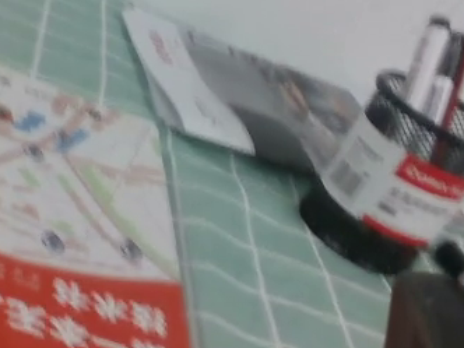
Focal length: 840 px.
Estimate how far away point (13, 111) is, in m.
0.45
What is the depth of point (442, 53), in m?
0.54
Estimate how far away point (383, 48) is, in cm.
82.8
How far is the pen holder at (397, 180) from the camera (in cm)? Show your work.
Real size: about 9.7 cm
Edge pixels: (355, 262), (438, 126)
Apparent size = sqrt((438 - 355)^2 + (262 - 126)^2) = 159 px
Distance from the camera = focal length * real size / apparent size = 840 * 9.7 / 159 = 51.2 cm
